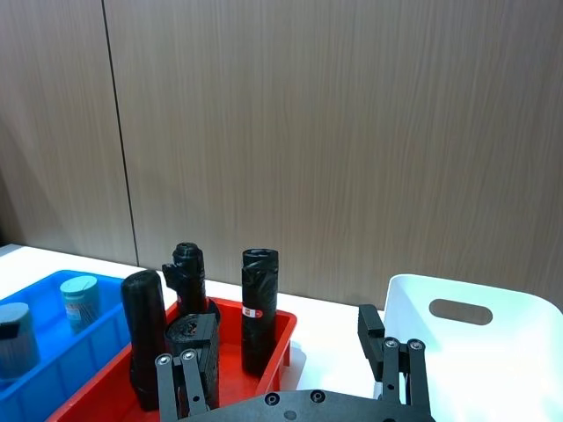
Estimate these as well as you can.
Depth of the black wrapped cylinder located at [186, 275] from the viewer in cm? 44.6 centimeters
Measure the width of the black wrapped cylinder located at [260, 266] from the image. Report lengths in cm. 4.0 centimeters
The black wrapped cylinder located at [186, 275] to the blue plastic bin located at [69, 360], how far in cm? 16.4 centimeters
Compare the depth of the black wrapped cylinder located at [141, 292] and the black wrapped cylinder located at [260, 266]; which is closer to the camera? The black wrapped cylinder located at [141, 292]
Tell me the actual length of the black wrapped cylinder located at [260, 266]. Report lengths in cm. 16.5 centimeters
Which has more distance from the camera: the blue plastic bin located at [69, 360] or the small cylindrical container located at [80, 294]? The small cylindrical container
